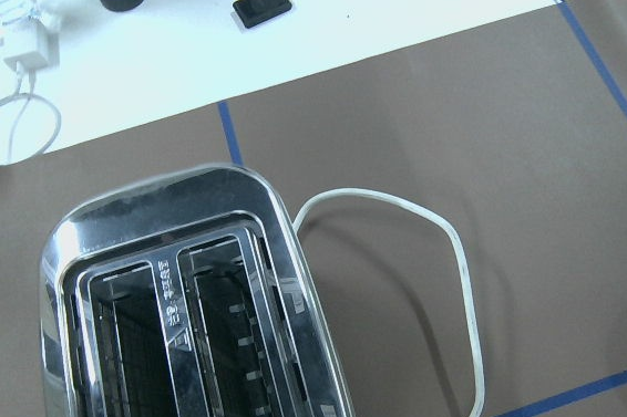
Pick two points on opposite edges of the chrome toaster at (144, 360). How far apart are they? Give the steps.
Real size ≈ 16.1 cm
Endpoints: (44, 370), (331, 343)
Apparent size = √((331 - 44)² + (370 - 343)²) = 288 px
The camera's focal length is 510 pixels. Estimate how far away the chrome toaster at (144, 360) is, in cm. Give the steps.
Distance from the camera = focal length × real size / apparent size = 510 × 16.1 / 288 = 28.5 cm
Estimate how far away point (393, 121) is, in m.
0.547
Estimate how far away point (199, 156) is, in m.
0.543
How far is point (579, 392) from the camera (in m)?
0.443
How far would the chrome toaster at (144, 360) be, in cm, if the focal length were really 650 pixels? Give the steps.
Distance from the camera = focal length × real size / apparent size = 650 × 16.1 / 288 = 36.3 cm
